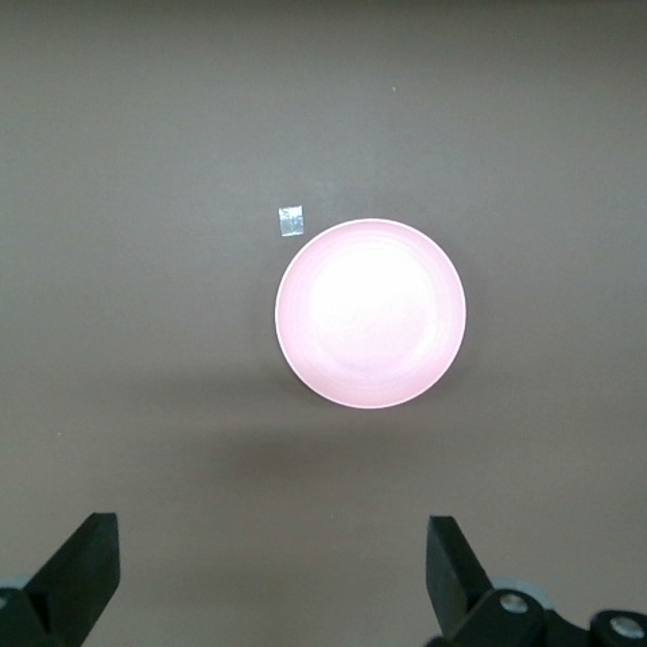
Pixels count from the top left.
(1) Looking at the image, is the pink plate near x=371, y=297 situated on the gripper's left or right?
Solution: right
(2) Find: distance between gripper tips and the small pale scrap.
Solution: 43.2 cm
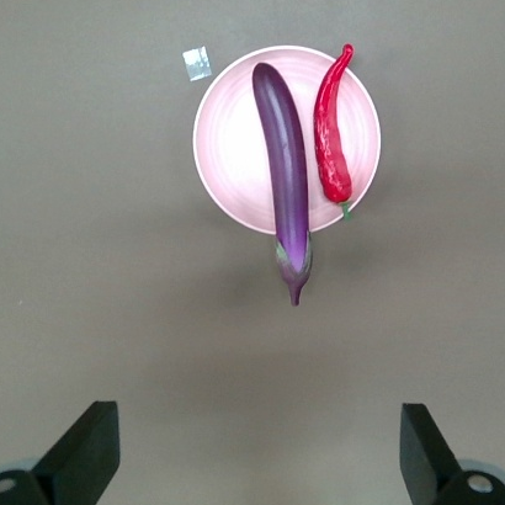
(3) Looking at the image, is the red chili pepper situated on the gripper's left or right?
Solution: right
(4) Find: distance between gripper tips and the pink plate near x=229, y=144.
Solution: 39.2 cm
